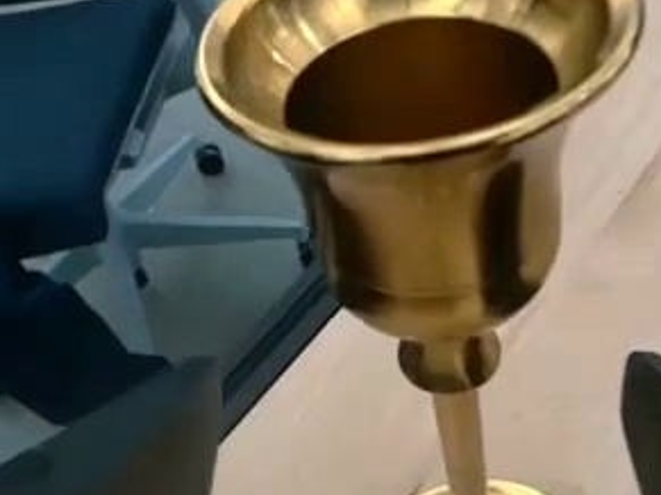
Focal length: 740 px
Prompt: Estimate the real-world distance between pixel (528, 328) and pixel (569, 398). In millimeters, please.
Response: I'd say 26 mm.

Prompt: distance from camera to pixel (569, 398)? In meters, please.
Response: Close to 0.203 m.

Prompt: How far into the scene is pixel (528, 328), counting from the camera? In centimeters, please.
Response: Somewhere near 22.1 cm.

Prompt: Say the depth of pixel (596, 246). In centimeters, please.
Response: Looks like 23.6 cm.

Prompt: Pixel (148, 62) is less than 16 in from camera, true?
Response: Nope

